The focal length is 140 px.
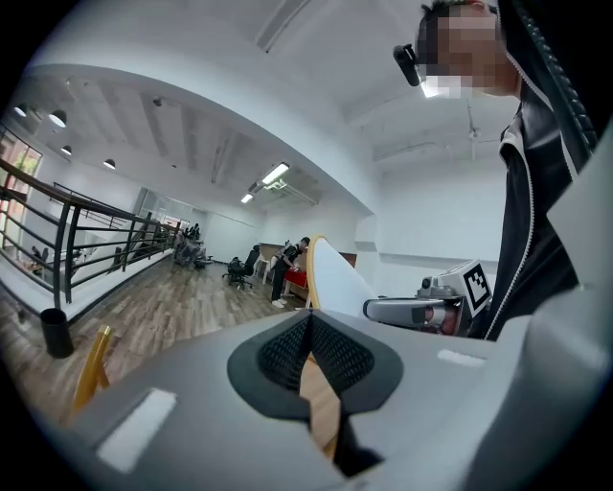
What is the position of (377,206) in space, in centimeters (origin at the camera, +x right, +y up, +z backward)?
(126.1, 61.1, -243.2)

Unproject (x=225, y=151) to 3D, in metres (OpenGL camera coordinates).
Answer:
(-2.253, 2.439, -3.256)

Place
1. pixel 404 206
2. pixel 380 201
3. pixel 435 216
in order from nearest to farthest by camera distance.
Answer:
pixel 435 216 → pixel 404 206 → pixel 380 201

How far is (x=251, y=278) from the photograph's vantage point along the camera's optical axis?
4.660m

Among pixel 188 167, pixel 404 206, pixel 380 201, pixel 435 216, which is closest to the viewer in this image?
pixel 435 216

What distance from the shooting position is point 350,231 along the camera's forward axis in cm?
307.4

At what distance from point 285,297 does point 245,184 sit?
434.6 centimetres

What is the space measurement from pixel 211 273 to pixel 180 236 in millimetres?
1555

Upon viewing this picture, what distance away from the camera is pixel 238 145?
303.4 centimetres

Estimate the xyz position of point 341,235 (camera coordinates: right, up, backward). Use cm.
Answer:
(75.4, 11.2, -321.3)

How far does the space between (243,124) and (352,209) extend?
2.677 meters

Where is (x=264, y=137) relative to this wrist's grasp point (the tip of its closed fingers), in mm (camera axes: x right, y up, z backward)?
(-447, 1096, -1142)

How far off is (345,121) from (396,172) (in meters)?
1.346

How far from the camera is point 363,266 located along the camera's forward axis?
8.180ft

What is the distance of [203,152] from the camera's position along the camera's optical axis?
137.02 inches

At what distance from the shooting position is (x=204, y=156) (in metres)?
3.662

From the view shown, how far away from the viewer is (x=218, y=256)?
5.217 m

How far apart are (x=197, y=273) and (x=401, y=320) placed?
14.513 feet

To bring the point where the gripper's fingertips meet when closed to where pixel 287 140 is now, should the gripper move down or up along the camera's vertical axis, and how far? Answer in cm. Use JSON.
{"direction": "up", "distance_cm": 108.1}

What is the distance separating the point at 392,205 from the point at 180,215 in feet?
23.326

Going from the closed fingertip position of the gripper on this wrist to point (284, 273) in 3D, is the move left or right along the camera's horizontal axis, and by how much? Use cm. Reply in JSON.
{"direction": "left", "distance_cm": 52.2}

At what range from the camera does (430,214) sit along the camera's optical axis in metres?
1.801

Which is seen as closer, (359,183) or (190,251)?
(359,183)

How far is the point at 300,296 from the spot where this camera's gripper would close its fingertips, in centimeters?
395.5

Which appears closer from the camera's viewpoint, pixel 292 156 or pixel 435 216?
pixel 292 156

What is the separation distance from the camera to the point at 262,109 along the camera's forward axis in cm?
112.2

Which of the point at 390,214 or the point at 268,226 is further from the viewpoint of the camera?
the point at 268,226
